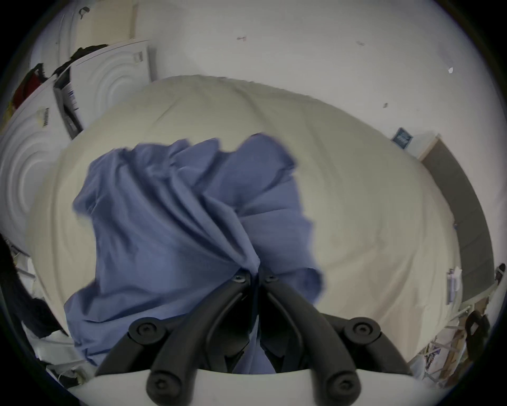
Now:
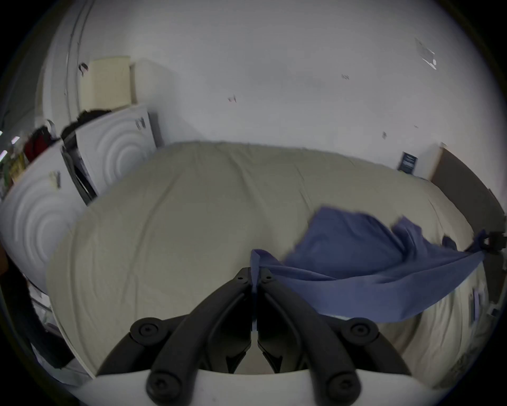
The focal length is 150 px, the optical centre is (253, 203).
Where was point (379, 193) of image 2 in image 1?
[379, 148]
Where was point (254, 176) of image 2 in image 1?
[266, 101]
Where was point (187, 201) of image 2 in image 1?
[196, 111]
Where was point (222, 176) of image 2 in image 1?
[233, 97]
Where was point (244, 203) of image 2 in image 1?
[259, 117]
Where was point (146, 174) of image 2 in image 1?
[145, 95]
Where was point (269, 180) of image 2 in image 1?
[281, 107]
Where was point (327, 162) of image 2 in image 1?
[333, 110]
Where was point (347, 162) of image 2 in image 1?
[350, 116]
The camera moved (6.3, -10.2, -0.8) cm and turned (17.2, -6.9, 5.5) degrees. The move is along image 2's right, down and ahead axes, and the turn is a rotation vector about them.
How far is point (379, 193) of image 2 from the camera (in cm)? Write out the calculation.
Match in image 1: (379, 148)
Lens distortion: too large to triangulate
Depth by eye ≈ 43.3 cm
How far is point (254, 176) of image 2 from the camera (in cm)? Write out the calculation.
Match in image 1: (266, 101)
Lens distortion: too large to triangulate
Depth by eye ≈ 47.0 cm
